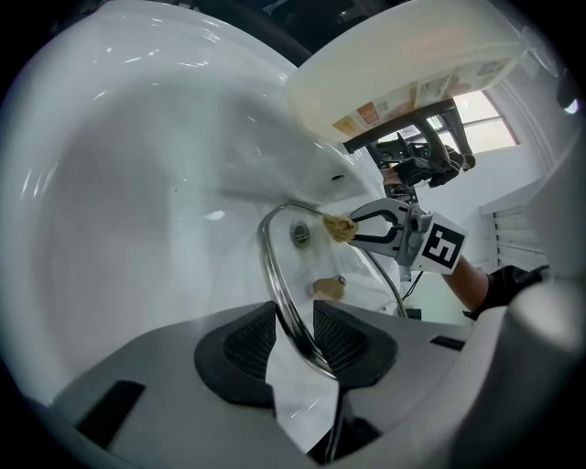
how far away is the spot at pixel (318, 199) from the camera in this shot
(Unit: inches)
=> 9.8
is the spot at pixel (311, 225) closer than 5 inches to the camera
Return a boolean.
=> False
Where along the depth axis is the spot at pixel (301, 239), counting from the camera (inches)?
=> 10.0
